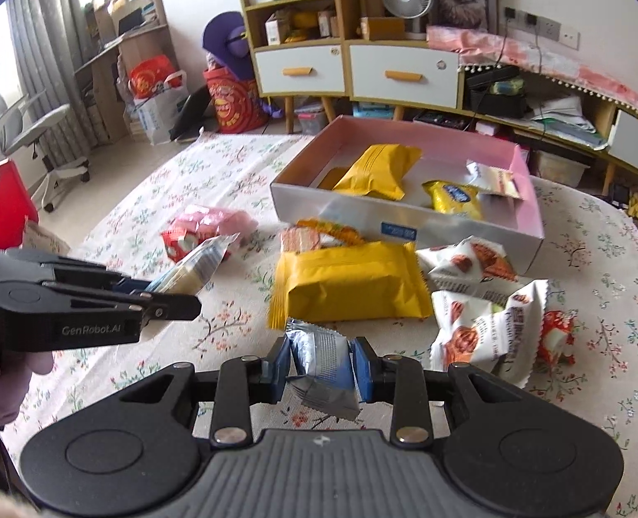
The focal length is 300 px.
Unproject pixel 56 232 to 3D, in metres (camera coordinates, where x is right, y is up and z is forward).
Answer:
(-1.295, 0.151, 1.106)

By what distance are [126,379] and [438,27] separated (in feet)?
3.871

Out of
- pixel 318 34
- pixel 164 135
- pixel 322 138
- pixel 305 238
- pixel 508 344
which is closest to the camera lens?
pixel 508 344

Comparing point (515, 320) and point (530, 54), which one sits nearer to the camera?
point (515, 320)

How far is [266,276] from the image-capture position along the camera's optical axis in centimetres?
27.3

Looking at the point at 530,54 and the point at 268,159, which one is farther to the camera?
the point at 530,54

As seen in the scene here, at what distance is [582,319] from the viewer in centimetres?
19.1

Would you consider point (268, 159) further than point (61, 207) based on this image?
No

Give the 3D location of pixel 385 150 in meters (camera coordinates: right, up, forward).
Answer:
(0.070, 0.115, 0.308)

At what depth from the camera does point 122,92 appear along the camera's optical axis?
1348mm

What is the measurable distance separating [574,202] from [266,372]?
427mm

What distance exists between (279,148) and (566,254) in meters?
0.414

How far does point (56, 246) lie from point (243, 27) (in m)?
1.103

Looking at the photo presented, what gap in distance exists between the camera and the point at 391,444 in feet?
0.174

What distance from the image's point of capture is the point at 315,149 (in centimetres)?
35.7

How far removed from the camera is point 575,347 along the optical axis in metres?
0.176

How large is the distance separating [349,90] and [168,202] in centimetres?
85.0

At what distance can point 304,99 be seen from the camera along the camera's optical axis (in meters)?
1.161

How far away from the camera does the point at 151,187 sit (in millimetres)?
439

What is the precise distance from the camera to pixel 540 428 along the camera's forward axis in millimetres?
47

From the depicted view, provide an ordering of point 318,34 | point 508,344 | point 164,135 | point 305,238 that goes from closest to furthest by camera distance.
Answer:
point 508,344, point 305,238, point 318,34, point 164,135

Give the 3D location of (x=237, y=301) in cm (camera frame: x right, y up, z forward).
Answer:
(-7.0, -3.6, 25.7)

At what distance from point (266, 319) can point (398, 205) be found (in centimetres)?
14.1
